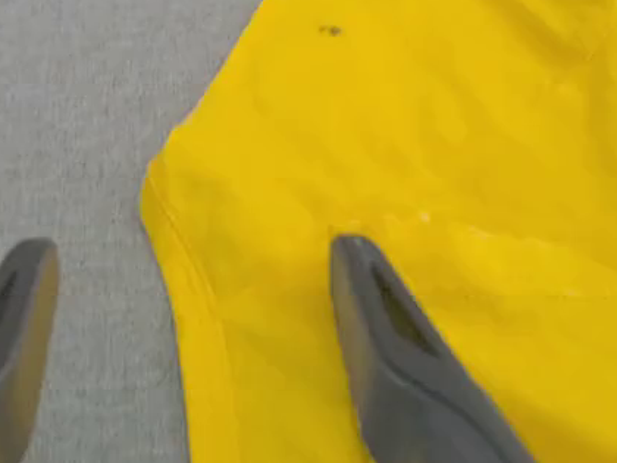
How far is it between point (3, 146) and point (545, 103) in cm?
17.4

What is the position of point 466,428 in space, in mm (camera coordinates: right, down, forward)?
(16, 21, 81)

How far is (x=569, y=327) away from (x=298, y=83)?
109 millimetres

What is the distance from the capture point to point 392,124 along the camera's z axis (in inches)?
9.13

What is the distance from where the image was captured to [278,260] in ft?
0.641

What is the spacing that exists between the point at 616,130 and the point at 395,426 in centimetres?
17.1

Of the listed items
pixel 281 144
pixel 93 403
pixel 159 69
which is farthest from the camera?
pixel 159 69

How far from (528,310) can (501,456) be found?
0.111 metres

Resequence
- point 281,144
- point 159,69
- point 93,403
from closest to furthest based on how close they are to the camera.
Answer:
point 93,403
point 281,144
point 159,69

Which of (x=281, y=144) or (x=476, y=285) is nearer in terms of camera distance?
(x=476, y=285)

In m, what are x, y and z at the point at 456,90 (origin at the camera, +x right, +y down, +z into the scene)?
(0.046, -0.046, 0.243)

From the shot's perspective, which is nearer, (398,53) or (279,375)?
(279,375)

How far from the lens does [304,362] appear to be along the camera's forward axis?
0.605 ft

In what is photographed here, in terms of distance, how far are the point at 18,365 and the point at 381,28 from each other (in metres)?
0.205

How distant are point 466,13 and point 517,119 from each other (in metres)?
0.053

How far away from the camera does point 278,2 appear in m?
0.264

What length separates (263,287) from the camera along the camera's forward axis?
194 millimetres

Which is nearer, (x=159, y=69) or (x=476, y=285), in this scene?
(x=476, y=285)

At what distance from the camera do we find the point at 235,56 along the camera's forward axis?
24.5 cm

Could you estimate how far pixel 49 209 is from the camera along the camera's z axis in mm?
209

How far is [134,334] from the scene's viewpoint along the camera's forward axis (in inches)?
7.37

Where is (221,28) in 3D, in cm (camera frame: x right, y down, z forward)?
(-3.3, -7.7, 26.7)

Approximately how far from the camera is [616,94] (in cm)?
23.8
